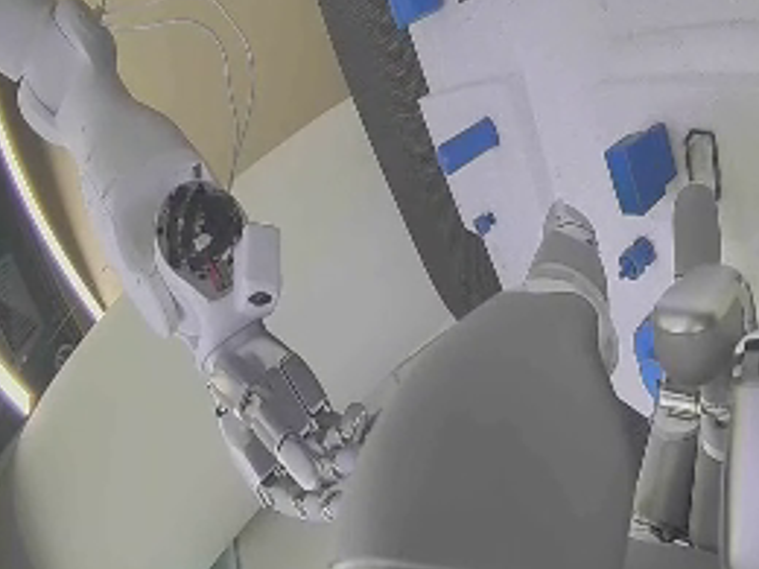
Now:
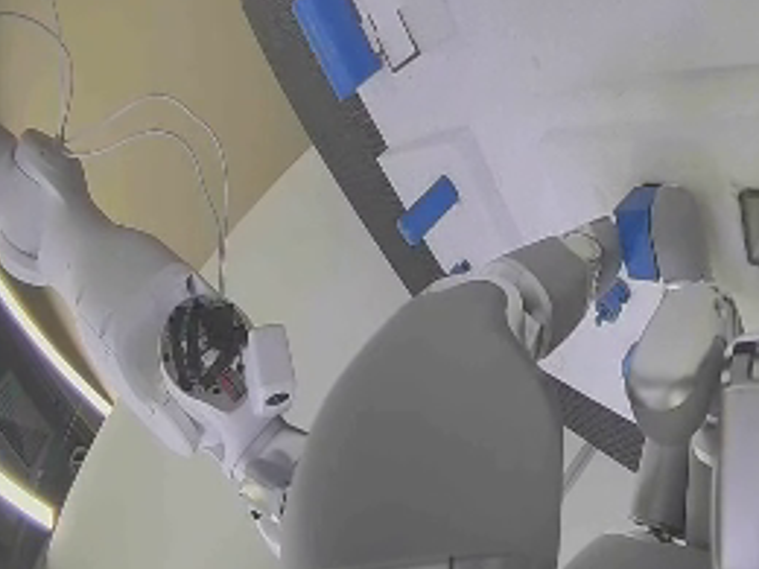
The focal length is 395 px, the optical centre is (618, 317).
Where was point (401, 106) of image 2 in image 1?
[456, 43]
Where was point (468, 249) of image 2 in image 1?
[495, 195]
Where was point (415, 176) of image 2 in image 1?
[457, 115]
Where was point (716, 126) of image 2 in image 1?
out of view
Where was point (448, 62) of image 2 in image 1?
[513, 3]
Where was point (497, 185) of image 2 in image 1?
[539, 132]
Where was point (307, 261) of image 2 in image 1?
[323, 211]
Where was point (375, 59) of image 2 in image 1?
out of view
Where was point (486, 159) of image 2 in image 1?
[533, 103]
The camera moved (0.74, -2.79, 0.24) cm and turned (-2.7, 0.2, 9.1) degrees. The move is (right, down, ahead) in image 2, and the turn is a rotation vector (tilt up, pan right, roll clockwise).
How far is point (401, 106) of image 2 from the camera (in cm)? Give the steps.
In image 1: (456, 43)
Lens distortion: too large to triangulate
Depth: about 22.2 cm
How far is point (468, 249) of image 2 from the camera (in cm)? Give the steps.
In image 1: (495, 195)
Lens distortion: too large to triangulate
Depth: about 26.9 cm
